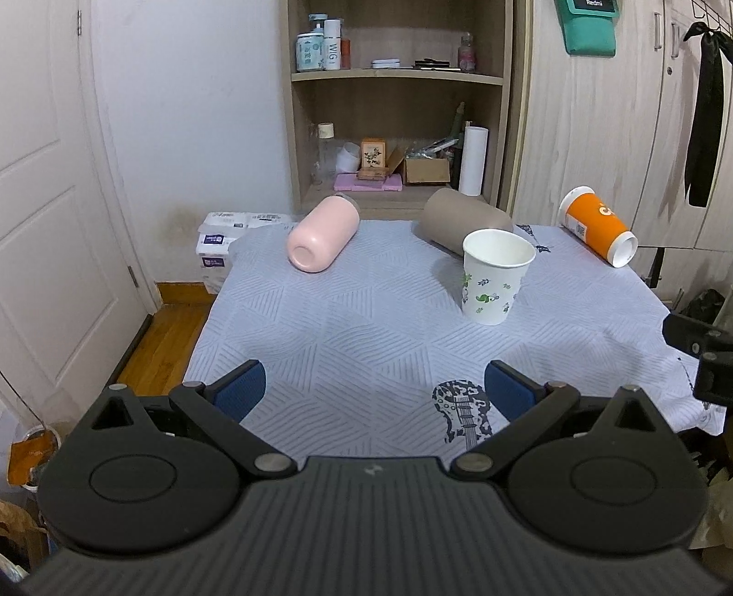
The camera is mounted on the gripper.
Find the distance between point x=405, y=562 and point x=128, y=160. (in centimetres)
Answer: 144.3 centimeters
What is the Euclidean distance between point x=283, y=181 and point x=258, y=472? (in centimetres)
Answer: Approximately 113.9 centimeters.
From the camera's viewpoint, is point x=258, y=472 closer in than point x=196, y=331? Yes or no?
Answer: Yes.
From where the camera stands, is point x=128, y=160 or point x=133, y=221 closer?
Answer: Pretty sure it's point x=128, y=160.
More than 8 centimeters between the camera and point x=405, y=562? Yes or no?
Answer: No.
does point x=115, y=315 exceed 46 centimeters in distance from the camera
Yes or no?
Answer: Yes.
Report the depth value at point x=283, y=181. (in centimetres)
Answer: It's about 108.5 centimeters away.
